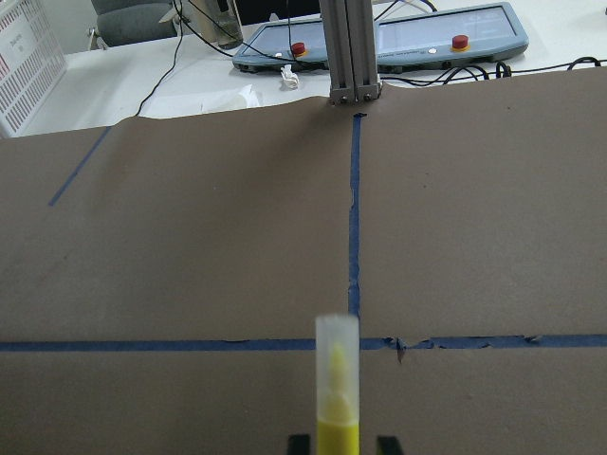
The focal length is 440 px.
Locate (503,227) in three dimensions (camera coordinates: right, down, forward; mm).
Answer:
(183, 2, 404)

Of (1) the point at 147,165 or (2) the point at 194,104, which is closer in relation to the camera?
(1) the point at 147,165

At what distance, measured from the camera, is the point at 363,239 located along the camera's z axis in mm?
425

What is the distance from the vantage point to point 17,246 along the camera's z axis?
1.714 feet

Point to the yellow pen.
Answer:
[336,403]

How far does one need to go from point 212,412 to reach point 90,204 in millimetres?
352

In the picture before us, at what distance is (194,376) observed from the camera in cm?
35.1

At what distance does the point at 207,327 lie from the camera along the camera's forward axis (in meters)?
0.384

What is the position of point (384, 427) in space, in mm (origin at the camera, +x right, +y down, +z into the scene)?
(54, 136, 296)

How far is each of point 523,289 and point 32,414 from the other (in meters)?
0.409

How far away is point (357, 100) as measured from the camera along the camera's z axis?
60.5 centimetres

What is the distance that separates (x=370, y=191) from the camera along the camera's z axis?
47.5 cm

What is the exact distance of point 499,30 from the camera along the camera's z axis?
2.809 feet

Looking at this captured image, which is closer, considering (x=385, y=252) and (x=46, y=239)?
(x=385, y=252)

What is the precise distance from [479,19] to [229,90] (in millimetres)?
546

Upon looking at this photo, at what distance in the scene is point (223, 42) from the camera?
3.694 ft

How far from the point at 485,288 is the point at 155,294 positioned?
0.301m

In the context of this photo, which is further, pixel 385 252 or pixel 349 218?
pixel 349 218
